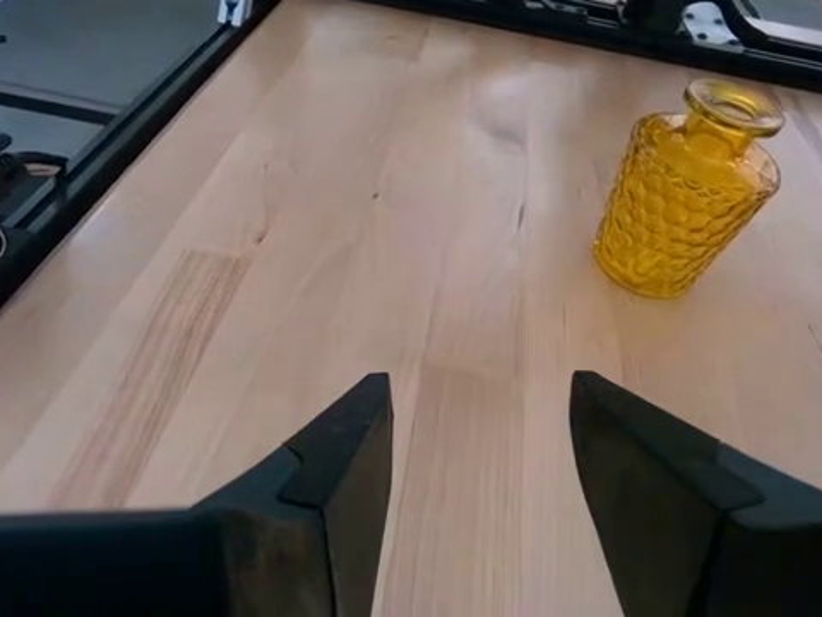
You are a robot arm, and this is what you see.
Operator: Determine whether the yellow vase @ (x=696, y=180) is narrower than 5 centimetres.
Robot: No
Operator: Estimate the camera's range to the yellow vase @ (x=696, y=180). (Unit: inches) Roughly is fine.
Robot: Approximately 10 inches
